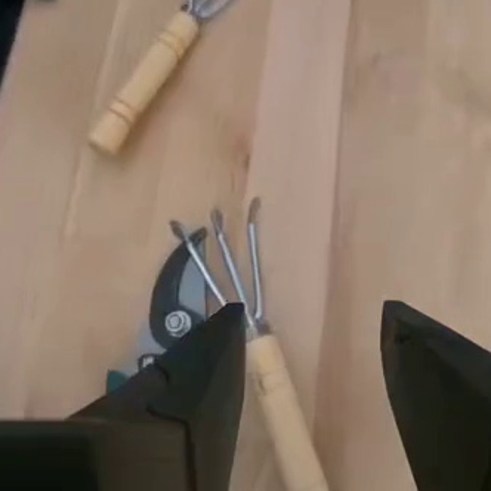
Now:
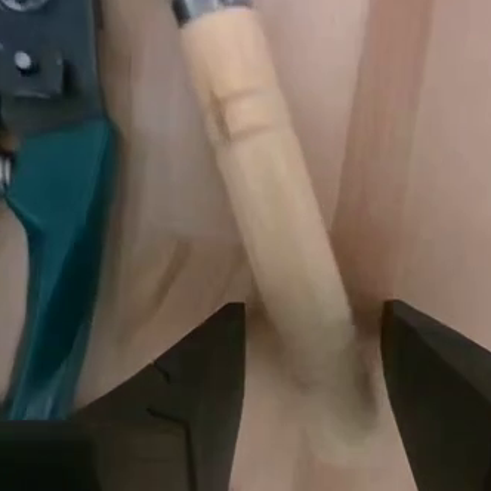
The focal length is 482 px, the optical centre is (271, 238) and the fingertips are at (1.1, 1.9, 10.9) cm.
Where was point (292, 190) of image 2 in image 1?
[292, 414]
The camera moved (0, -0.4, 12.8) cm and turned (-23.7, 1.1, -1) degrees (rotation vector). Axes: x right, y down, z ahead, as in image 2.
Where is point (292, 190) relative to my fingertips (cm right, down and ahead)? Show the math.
Match in image 1: (292, 414)
Lens distortion: small, but the shift is too small to rely on once the turn is undone
Depth by eye ≈ 9.3 cm
Right of the camera = (x - centre x) × depth / focal length = (292 - 271) × 9.3 / 482 = 0.4 cm
Down from the camera = (y - centre y) × depth / focal length = (190 - 238) × 9.3 / 482 = -0.9 cm
Offset = (right, down, depth) - fingertips = (0.4, -0.9, 9.3) - (1.1, 1.9, 10.9) = (-0.7, -2.8, -1.6) cm
Is that point where the fingertips would close? no
